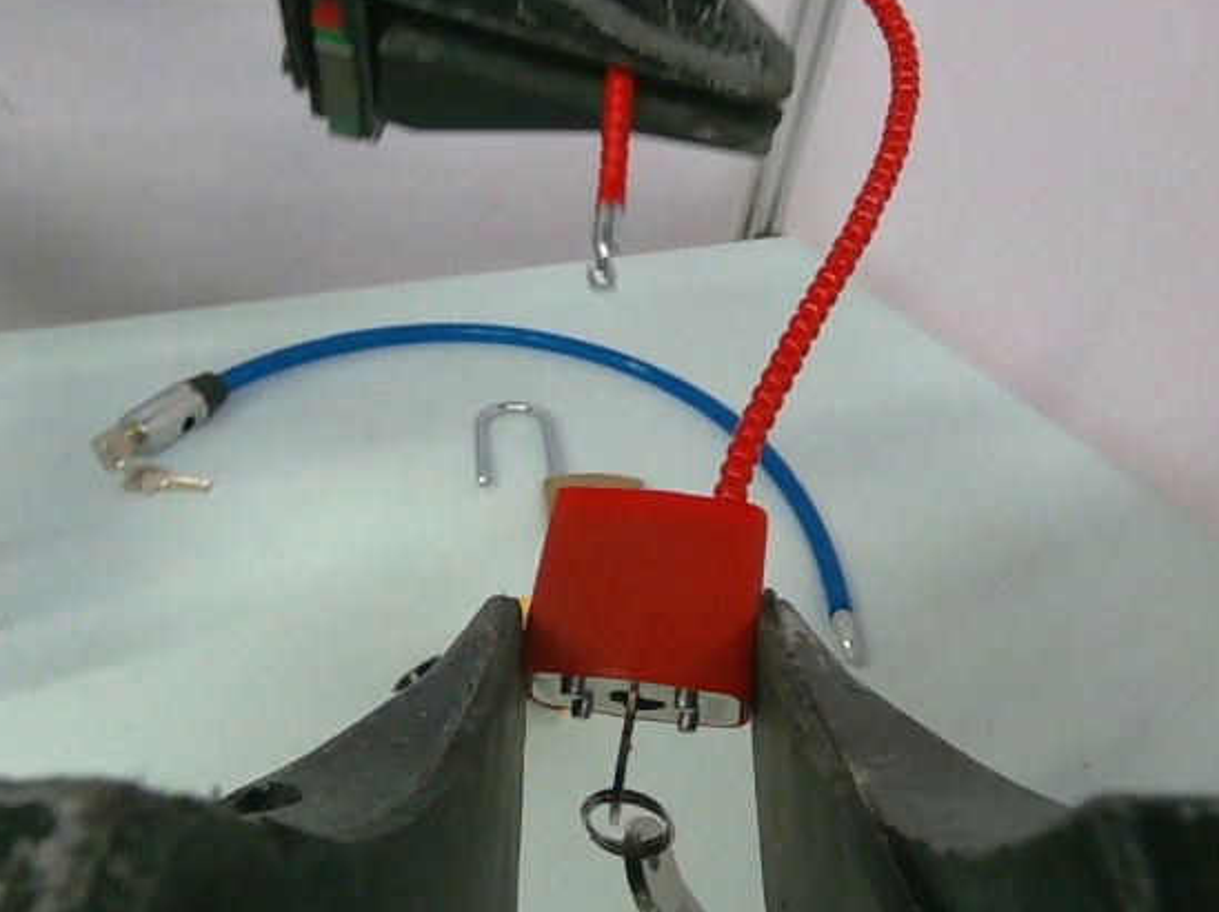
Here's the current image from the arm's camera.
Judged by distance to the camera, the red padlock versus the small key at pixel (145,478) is closer.
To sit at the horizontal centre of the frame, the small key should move right.
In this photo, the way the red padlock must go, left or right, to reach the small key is left.
